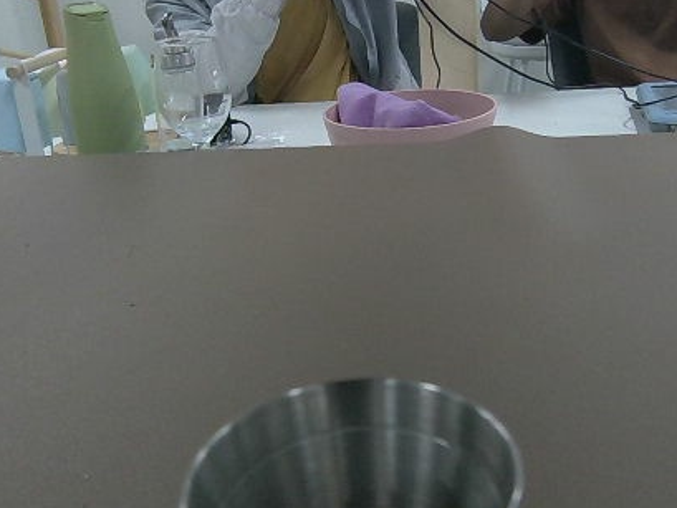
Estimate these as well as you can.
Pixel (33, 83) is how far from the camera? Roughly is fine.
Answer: 90 centimeters
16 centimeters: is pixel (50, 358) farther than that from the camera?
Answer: yep
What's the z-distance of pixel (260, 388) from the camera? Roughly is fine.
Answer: 35 centimeters
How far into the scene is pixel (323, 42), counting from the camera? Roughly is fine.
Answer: 156 centimeters
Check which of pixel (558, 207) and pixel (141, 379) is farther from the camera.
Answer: pixel (558, 207)
